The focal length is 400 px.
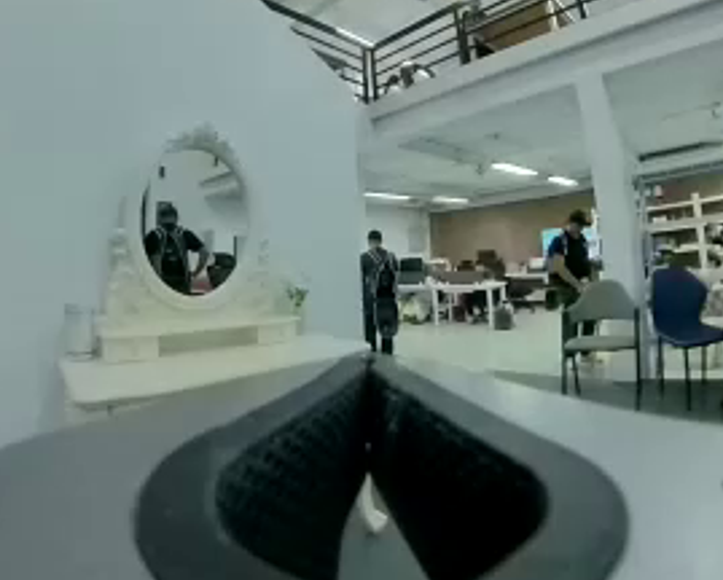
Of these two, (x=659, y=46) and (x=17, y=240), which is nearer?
(x=17, y=240)

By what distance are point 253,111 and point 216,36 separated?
0.382 metres

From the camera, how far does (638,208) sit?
2749 mm

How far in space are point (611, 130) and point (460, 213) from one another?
422.6 centimetres

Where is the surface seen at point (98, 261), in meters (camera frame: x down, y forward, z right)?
(-0.050, 1.250, -0.889)

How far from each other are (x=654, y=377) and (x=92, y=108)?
12.122ft

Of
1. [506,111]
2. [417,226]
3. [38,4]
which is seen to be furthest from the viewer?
[417,226]

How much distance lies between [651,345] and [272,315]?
8.607ft

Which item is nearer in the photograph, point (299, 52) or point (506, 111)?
point (299, 52)

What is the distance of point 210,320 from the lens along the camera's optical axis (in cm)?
152.5

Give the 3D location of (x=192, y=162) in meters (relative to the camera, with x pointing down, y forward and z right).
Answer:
(-0.472, 1.460, -0.673)

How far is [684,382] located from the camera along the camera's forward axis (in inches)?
98.23

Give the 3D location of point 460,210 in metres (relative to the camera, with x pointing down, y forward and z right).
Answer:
(-1.319, 6.829, 1.734)

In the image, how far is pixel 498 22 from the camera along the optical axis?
323.3cm

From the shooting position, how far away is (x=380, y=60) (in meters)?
4.158

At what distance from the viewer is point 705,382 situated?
2.367 metres

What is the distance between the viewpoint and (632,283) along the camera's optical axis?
2.616 metres

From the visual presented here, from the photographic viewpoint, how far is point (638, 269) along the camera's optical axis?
2.651m

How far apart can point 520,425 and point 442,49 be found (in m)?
4.718

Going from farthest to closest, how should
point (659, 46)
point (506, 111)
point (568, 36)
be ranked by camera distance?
point (506, 111)
point (568, 36)
point (659, 46)

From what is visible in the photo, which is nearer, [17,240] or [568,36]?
[17,240]

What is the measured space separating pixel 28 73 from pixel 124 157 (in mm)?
452

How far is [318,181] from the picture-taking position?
1.892 meters
